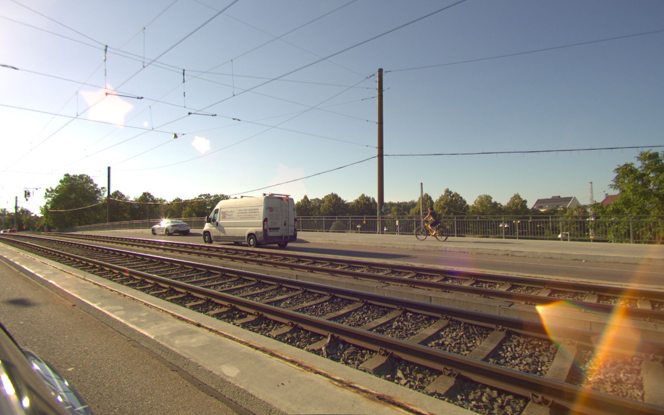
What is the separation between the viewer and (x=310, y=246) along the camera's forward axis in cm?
1873

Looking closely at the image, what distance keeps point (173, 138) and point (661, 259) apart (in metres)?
28.2

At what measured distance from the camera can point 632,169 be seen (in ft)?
62.9

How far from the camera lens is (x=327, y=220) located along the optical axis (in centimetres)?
2656

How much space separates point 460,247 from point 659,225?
11796 mm

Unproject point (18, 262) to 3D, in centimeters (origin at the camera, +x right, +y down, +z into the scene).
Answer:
(-921, 163, 1030)

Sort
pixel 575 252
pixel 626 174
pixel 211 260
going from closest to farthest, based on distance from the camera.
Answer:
pixel 211 260 < pixel 575 252 < pixel 626 174

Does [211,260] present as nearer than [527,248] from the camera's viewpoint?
Yes

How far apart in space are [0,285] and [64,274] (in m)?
1.31

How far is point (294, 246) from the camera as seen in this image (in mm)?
16653

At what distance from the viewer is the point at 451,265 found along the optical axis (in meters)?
10.4

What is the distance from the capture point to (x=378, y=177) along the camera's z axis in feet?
79.1

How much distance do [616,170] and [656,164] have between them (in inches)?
87.1

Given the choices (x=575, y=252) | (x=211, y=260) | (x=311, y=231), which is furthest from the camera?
(x=311, y=231)

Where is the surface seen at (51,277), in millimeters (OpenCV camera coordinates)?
(-5979, 1502, 7496)

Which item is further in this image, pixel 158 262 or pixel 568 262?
pixel 568 262

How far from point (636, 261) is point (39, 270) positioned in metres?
17.7

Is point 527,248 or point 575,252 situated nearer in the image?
point 575,252

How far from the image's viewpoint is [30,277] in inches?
327

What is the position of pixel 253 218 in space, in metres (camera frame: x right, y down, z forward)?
(-3.43, 0.54, 16.06)

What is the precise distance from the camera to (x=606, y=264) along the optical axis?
35.4ft

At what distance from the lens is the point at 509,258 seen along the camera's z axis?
1244 cm

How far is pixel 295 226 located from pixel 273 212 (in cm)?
116
